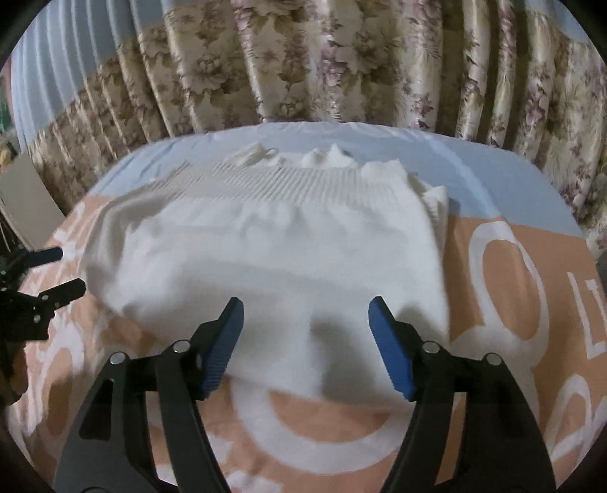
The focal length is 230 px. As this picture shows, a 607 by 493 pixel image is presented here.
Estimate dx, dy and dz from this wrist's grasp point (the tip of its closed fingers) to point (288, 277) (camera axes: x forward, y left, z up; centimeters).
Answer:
(5.2, 1.3, 1.0)

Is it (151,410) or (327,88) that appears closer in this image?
(151,410)

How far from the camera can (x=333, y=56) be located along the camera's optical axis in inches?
15.76

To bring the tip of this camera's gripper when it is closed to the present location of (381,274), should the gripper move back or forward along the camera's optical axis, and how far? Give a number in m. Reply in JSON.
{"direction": "forward", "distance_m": 0.038}

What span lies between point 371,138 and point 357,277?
10.85 inches

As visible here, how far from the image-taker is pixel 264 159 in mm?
326

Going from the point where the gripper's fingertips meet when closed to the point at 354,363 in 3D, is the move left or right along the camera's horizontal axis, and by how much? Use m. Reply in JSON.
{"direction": "right", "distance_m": 0.031}

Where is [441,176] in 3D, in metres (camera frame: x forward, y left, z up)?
(0.264, -0.181, 0.088)

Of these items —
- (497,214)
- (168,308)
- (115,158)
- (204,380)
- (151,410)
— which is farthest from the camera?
(115,158)

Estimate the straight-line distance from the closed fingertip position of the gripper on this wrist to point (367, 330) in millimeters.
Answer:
49

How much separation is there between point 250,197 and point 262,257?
94 mm

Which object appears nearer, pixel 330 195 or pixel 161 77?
pixel 330 195

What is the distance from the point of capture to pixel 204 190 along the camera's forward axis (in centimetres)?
28.0

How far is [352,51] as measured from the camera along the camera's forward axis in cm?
39.2

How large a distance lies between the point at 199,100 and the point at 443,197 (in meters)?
0.688

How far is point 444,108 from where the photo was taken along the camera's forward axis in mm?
456

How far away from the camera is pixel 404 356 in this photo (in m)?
0.071

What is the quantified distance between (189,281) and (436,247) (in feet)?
0.691

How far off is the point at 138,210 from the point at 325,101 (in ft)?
1.651

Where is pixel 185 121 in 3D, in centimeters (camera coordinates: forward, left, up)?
(68.8, 43.0, 43.8)

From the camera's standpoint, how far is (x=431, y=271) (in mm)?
151

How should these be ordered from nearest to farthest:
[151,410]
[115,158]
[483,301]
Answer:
[151,410] → [483,301] → [115,158]

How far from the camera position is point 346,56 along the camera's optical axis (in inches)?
15.70

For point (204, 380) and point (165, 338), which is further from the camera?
point (165, 338)

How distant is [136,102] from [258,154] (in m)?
0.681

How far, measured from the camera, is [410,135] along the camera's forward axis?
0.347 m

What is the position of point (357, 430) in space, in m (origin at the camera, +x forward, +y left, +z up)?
(0.103, -0.032, -0.112)
